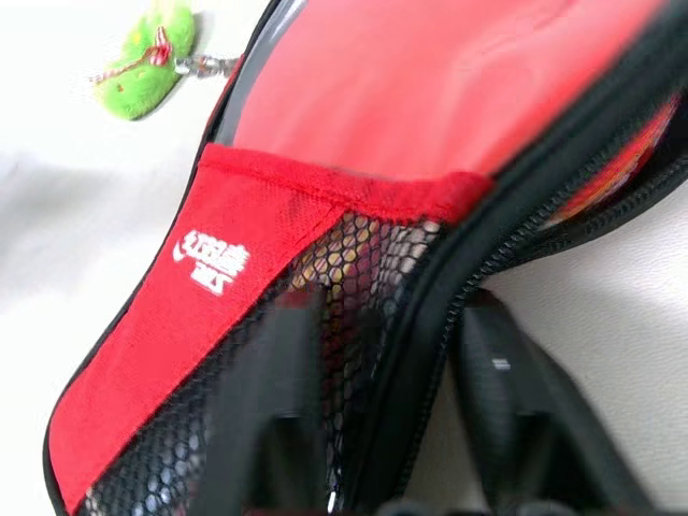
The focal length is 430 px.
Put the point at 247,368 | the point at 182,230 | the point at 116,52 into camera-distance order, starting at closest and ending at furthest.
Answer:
the point at 247,368
the point at 182,230
the point at 116,52

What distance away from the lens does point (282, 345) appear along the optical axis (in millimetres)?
71

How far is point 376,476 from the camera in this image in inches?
3.07

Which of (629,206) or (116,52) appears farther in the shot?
(116,52)

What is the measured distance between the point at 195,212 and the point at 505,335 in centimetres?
10.3

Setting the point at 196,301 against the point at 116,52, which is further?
the point at 116,52

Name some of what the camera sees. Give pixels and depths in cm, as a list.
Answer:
- table tennis paddle [618,146]: 7.0 cm

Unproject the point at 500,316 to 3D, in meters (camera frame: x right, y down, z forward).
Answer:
(0.029, 0.010, 0.075)

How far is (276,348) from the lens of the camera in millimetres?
70

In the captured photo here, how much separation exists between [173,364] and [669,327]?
0.401 feet

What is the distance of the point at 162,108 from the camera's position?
0.246m

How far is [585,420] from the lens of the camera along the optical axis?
0.201 feet

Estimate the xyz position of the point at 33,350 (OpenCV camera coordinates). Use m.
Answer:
(-0.142, 0.044, 0.197)

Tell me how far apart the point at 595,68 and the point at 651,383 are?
0.226ft

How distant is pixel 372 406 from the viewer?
78 mm

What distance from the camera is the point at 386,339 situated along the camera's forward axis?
7.9 centimetres

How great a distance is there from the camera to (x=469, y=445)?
0.071 meters

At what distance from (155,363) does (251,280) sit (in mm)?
38
